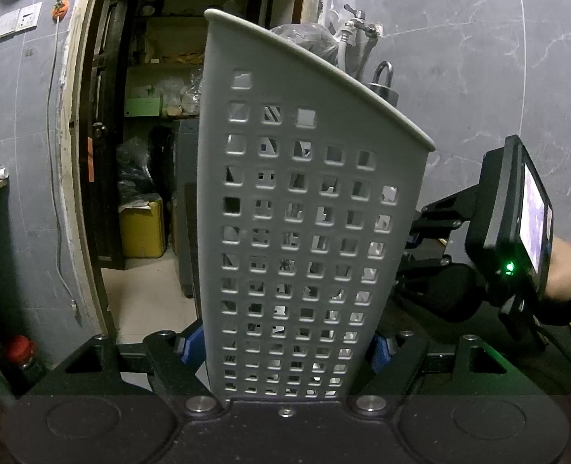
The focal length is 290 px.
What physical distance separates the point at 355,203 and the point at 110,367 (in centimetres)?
8.9

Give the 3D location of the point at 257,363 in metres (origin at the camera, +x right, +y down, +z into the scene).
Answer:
(-0.012, 0.054, 0.110)

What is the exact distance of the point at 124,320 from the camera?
116.4cm

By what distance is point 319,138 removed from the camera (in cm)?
7.8

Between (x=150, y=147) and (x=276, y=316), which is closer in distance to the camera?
(x=276, y=316)

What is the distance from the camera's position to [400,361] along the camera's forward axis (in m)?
0.080

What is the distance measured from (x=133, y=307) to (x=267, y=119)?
1.461 metres

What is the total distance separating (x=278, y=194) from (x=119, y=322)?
1382mm

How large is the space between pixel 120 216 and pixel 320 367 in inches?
67.44

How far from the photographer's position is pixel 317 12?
75.4 cm

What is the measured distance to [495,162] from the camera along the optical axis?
0.163 m

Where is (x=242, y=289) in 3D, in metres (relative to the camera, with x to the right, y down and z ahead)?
(-0.015, 0.019, 0.096)

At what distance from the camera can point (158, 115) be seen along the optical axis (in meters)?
1.682

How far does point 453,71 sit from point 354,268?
2.012 feet

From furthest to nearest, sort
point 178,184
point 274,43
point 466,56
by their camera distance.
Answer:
point 178,184, point 466,56, point 274,43

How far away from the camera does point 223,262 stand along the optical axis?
0.093 m

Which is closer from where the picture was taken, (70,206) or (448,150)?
(448,150)

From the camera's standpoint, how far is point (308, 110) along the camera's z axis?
75 millimetres

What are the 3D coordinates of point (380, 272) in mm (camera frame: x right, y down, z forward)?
(32, 14, 94)

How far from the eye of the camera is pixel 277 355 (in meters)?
0.108

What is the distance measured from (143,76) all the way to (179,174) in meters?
1.102

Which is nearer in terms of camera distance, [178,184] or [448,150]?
[448,150]

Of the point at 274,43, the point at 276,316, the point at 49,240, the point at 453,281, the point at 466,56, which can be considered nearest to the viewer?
the point at 274,43
